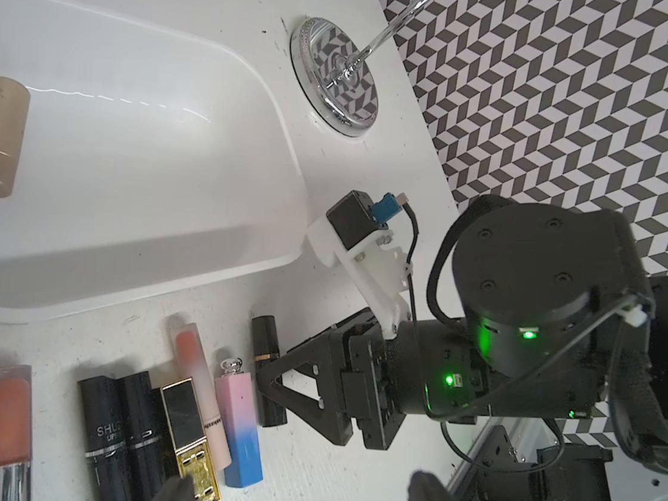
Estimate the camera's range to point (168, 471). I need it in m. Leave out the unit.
0.235
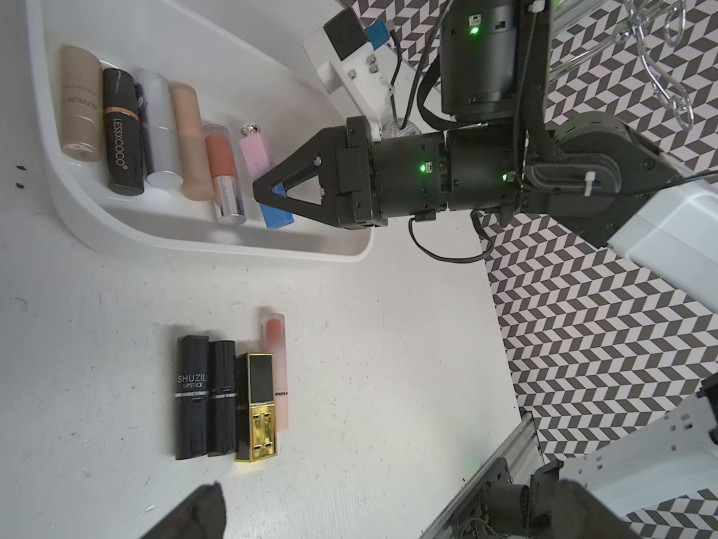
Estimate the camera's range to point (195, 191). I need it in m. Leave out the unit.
0.290
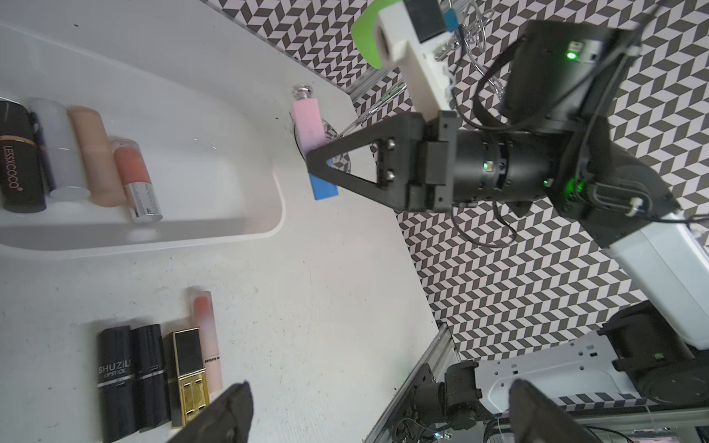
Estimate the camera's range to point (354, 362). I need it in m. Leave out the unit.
0.439
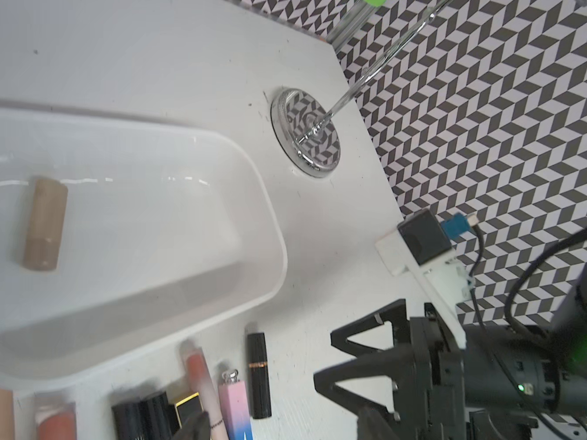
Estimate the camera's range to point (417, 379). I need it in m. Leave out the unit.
0.186
